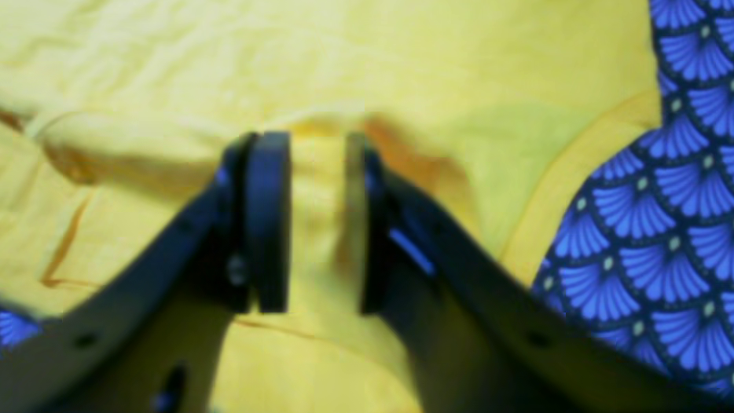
Which has the larger distance to the camera, the point at (x=507, y=302) or the point at (x=30, y=29)? point at (x=30, y=29)
Between the point at (x=725, y=152) and the point at (x=122, y=9), how far is it? Use millimeters. 315
Tell me how far it is between the point at (x=30, y=29) and the point at (x=139, y=194). Use millimeters. 135
I want to know how far the point at (x=122, y=9) is from the camera. Use millimeters. 235
Can you tell me whether the point at (x=139, y=194) or the point at (x=392, y=223) is closer to the camera? point at (x=392, y=223)
